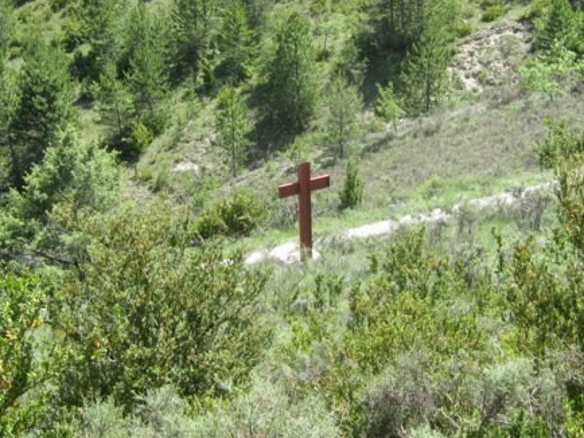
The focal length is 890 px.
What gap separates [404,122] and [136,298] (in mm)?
21458

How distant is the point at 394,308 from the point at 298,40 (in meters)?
27.5

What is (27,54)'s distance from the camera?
42.8 metres

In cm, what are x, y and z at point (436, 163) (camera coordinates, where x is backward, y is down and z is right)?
(-2101, -134, 343)

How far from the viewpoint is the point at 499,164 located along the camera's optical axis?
63.2 feet

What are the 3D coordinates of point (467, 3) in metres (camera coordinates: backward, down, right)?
(-37.12, -9.18, 7.46)

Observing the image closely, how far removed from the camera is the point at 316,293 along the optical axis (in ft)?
35.9

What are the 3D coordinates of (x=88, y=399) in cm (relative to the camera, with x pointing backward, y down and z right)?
(-756, 148, -167)

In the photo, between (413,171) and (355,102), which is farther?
(355,102)

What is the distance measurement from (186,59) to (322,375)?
113 ft

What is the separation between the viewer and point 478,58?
114 ft

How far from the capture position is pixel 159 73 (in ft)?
127

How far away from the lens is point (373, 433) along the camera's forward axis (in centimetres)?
686

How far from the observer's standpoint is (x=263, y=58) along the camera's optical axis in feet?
127

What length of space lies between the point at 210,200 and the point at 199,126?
50.1ft

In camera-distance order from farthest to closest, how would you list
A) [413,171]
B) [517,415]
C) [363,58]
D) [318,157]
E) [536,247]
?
1. [363,58]
2. [318,157]
3. [413,171]
4. [536,247]
5. [517,415]

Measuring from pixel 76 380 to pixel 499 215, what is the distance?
26.5 feet

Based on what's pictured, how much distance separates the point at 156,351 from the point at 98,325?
1.78ft

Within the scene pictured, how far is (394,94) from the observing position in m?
34.0

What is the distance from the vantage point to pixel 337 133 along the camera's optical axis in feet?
98.9

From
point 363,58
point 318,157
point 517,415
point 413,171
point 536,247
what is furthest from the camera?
point 363,58

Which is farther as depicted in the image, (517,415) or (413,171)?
(413,171)

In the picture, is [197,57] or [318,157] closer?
[318,157]
